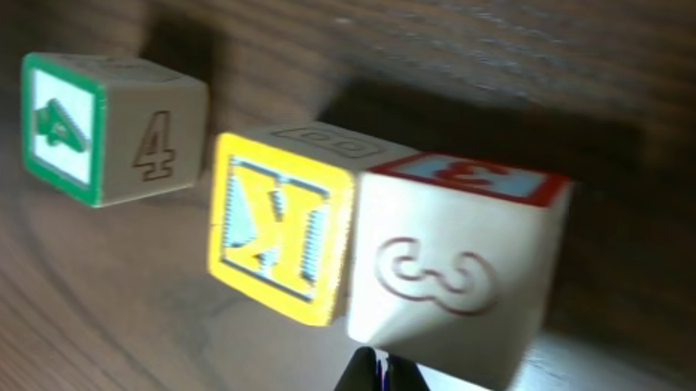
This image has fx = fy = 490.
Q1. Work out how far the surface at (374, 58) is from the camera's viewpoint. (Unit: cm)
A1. I'd say 11 centimetres.

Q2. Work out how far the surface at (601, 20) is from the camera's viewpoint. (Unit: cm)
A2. I'd say 8 centimetres.

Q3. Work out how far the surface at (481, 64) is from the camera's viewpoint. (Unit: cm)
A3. I'd say 9 centimetres.

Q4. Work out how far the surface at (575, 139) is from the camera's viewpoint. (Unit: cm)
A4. I'd say 9 centimetres.

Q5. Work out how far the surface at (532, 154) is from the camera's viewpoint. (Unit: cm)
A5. I'd say 9 centimetres.

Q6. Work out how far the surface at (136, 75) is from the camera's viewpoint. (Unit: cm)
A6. I'd say 12 centimetres.

